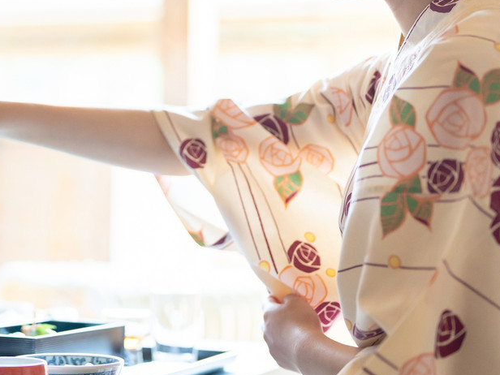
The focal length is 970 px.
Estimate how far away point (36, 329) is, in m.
1.284
